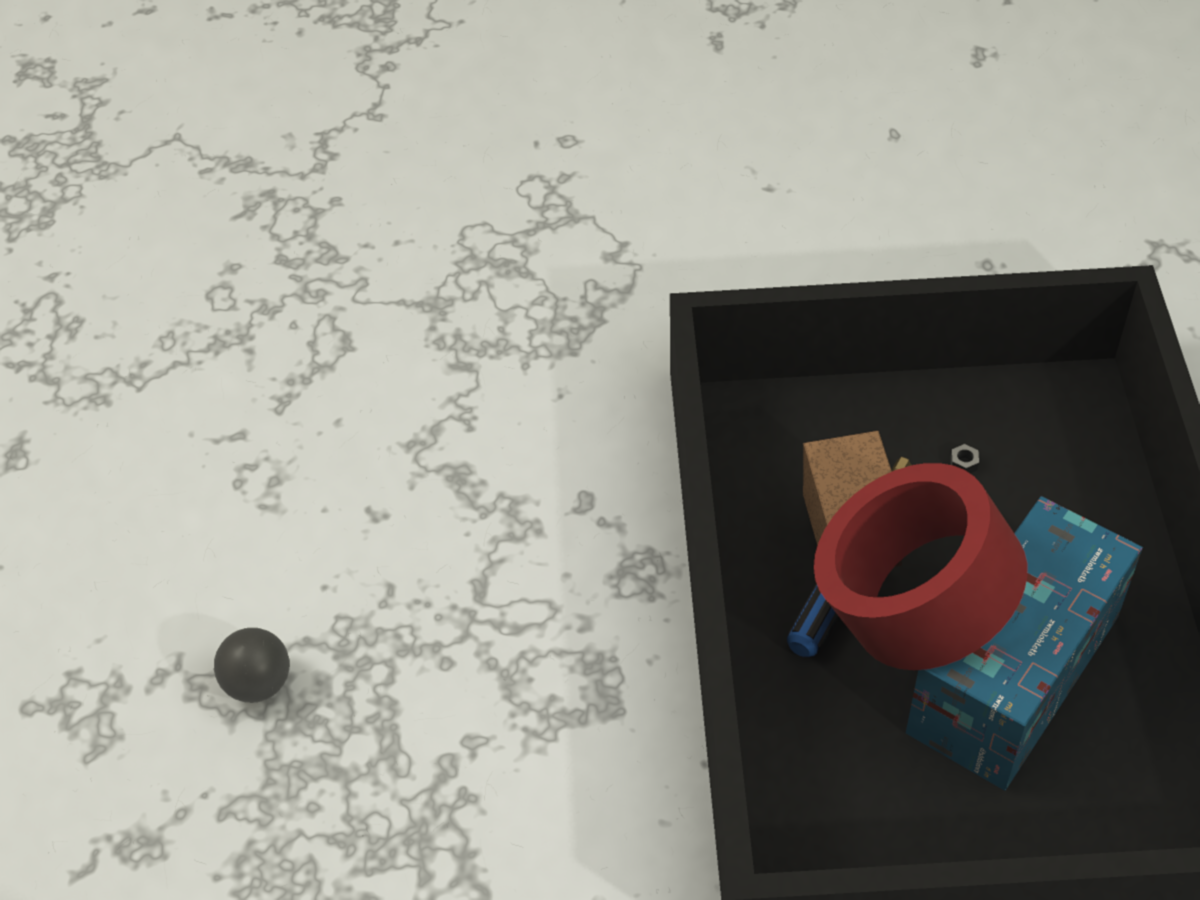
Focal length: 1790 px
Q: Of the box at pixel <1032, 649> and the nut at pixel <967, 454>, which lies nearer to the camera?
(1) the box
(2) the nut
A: 1
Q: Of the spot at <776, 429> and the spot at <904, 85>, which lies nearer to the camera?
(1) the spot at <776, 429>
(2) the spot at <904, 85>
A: 1
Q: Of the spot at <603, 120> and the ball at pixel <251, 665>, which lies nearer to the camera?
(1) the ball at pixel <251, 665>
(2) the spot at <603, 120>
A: 1
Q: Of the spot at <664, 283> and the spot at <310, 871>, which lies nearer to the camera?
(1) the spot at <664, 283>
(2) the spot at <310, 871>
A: 2
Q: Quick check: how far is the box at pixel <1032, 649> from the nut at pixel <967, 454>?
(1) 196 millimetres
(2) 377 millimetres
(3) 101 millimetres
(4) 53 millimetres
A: 1
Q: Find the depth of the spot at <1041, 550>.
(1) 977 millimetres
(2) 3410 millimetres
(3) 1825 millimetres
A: 1
